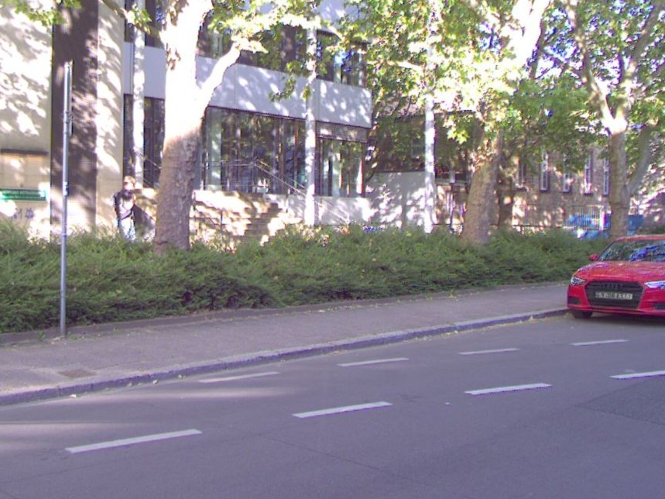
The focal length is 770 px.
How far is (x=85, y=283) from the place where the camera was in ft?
31.6

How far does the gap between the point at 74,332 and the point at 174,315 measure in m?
1.65

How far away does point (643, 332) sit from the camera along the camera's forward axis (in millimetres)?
12266

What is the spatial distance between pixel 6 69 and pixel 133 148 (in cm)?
467

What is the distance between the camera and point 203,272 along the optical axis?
36.2ft

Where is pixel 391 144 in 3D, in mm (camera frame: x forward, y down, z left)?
(42538, -5443, -2980)

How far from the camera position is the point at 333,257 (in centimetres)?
1383

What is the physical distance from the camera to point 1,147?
1643cm

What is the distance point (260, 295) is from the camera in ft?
38.9

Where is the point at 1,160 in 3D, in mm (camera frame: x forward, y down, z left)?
(16438, -1961, 7511)

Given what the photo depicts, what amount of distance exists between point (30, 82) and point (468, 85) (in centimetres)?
968

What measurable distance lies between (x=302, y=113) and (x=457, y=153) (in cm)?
1842

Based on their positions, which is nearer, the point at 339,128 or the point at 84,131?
the point at 84,131

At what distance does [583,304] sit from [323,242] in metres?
4.75

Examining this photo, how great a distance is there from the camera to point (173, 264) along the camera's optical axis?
10823mm

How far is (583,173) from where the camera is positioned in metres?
60.3

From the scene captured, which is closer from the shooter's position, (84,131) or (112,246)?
(112,246)

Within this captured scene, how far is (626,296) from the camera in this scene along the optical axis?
13448mm

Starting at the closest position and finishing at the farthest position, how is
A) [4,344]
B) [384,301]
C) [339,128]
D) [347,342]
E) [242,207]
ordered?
[4,344], [347,342], [384,301], [242,207], [339,128]

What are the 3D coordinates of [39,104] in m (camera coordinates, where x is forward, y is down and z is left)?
(17.16, -3.28, 6.87)

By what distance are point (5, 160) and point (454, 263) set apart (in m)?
10.1

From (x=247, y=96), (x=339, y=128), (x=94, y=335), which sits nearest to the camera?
(x=94, y=335)

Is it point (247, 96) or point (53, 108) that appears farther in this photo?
point (247, 96)
